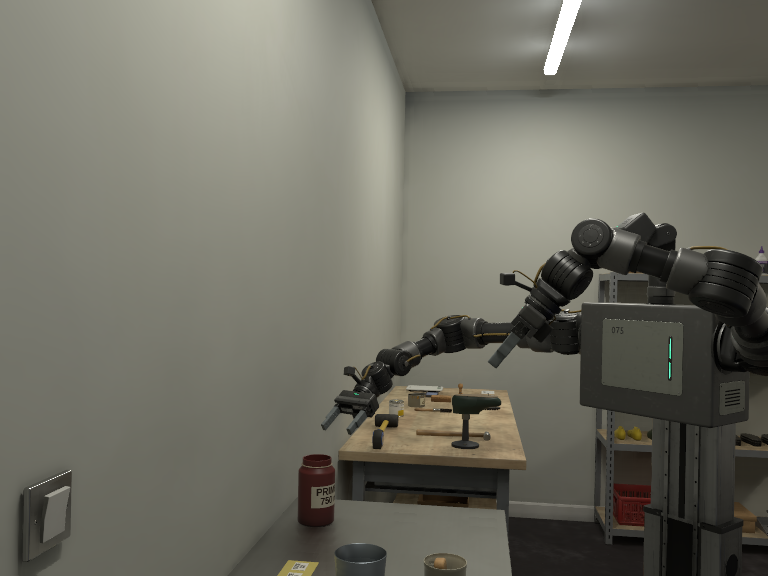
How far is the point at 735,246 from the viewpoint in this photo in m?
4.37

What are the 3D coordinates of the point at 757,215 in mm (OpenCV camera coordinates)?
(2344, -455, 4352)

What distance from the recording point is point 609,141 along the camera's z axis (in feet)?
14.69

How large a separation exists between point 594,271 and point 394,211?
137.6 cm

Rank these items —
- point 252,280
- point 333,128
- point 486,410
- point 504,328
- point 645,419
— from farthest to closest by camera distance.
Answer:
point 645,419 > point 486,410 > point 333,128 > point 504,328 > point 252,280

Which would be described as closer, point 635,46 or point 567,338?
point 567,338

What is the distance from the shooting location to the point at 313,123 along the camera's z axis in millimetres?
2148

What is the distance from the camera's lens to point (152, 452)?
44.25 inches

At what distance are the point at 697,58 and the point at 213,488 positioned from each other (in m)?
3.67

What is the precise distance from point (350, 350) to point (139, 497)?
1781 millimetres

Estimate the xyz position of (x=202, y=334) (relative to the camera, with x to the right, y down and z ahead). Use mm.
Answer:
(-345, 88, 1318)

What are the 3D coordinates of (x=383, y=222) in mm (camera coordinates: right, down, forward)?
(-3, -353, 3735)

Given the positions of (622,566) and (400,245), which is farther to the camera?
(400,245)

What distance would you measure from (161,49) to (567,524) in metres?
4.09

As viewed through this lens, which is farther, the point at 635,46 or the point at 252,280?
the point at 635,46

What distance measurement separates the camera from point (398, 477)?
8.699 feet

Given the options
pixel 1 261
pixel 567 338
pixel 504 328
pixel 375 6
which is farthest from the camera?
pixel 375 6

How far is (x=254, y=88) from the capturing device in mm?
1588

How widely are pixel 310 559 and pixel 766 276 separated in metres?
3.41

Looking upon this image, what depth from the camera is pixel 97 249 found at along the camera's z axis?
95.1cm

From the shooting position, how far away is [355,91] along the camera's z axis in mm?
2842

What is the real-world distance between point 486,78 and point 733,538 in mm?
3241

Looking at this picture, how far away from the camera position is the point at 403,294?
4655mm
